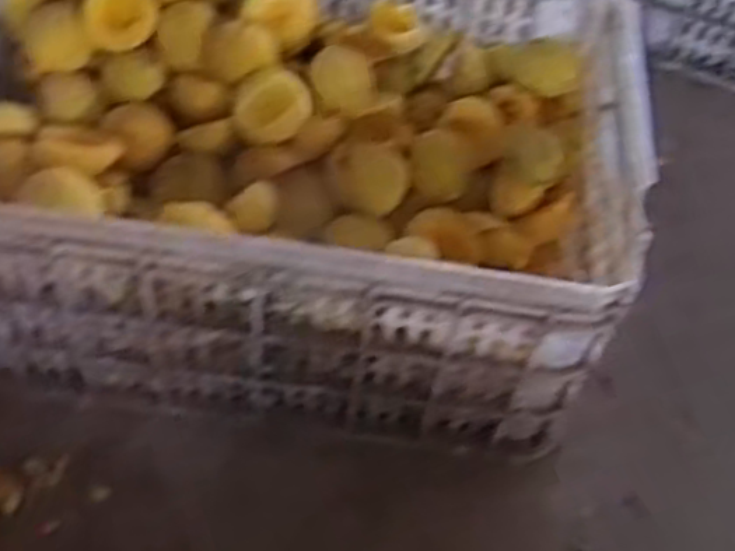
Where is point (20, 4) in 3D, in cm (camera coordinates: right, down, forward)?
(-28.8, -22.4, 82.2)

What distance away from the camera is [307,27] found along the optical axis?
33.47 inches

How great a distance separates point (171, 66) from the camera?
0.835m

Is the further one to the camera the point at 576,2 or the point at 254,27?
the point at 576,2

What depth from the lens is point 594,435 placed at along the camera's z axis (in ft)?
3.295

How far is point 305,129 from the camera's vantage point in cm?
80.9

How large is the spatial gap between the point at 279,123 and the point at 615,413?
16.78 inches

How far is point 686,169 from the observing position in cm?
126.0

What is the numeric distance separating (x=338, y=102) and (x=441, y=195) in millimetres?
134

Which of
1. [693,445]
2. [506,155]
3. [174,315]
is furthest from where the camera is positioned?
[693,445]

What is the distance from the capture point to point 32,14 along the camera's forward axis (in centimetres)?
82.4

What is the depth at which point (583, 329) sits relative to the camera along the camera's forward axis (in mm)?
738

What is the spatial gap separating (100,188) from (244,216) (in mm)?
110

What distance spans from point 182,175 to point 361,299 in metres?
0.198

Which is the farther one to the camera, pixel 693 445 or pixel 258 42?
pixel 693 445

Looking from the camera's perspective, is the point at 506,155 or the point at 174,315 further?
the point at 506,155

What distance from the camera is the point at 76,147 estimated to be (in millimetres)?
766

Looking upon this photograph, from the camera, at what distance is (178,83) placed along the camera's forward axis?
0.839 meters

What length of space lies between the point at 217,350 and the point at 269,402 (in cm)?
7.9

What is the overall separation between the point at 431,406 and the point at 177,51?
0.358 metres

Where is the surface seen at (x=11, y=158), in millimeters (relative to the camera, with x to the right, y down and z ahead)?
(-268, -88, 761)

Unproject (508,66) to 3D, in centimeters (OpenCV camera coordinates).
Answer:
(13.0, -19.5, 94.1)

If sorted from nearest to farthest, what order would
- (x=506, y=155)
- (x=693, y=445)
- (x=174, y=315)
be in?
(x=174, y=315) → (x=506, y=155) → (x=693, y=445)
